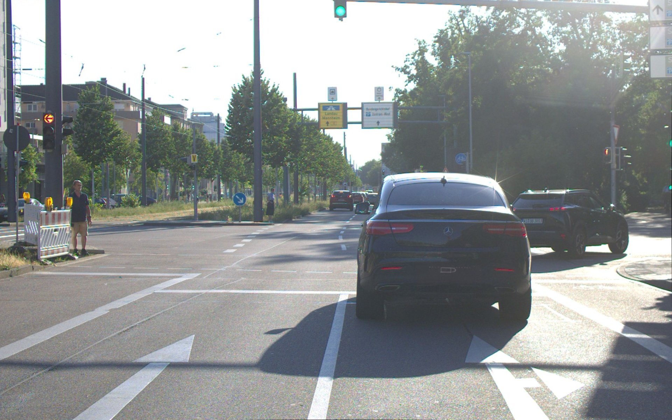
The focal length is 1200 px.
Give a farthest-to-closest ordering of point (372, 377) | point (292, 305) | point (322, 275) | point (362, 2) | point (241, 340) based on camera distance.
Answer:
point (362, 2), point (322, 275), point (292, 305), point (241, 340), point (372, 377)

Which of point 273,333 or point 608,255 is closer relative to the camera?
point 273,333

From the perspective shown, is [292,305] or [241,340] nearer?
[241,340]

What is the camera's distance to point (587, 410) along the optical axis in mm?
8529

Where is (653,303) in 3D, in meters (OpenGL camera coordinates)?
(4.44, -1.35, -16.66)

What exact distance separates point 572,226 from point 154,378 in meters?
17.8

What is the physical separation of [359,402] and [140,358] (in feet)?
10.0

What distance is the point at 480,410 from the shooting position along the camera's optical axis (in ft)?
27.4

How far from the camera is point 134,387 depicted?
9.31 metres

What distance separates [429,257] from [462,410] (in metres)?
4.63

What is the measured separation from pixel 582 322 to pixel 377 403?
20.4 feet

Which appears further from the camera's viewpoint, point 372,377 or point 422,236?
point 422,236

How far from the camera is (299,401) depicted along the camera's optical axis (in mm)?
8713

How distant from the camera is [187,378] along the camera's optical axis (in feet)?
31.5

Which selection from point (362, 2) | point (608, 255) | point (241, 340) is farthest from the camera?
point (608, 255)

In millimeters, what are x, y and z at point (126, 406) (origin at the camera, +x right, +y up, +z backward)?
(-1478, -1416, -8529)

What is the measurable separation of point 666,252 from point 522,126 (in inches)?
1481

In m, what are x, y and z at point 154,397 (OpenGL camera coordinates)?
(-1.32, -1.40, -8.82)

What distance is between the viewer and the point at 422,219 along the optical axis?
12.9 metres

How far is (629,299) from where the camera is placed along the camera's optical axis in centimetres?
1723

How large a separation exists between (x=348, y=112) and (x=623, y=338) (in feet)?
214

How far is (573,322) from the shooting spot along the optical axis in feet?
45.2

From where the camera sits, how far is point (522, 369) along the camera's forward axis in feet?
33.8
